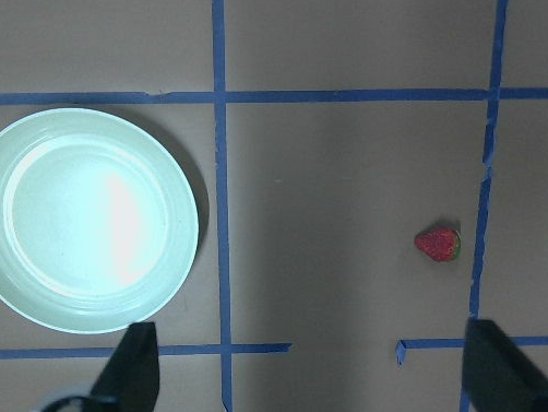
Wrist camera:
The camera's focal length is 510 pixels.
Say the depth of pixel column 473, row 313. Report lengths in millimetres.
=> 489 millimetres
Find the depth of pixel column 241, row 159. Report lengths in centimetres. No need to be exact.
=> 45 centimetres
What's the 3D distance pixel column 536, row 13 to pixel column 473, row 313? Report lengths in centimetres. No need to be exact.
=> 27 centimetres
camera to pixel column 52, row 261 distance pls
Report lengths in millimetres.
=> 457 millimetres
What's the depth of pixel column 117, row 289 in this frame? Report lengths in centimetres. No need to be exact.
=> 47 centimetres
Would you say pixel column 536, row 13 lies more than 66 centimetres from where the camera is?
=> No
